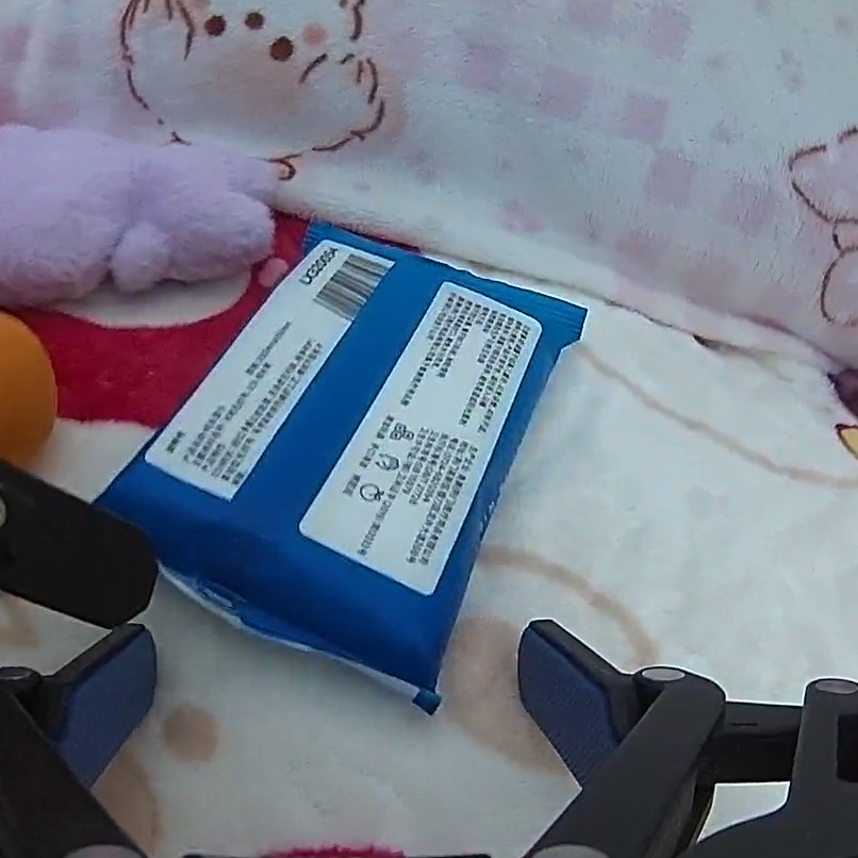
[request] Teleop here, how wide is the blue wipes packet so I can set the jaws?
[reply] 7.1 cm
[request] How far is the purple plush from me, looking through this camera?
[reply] 20.9 cm
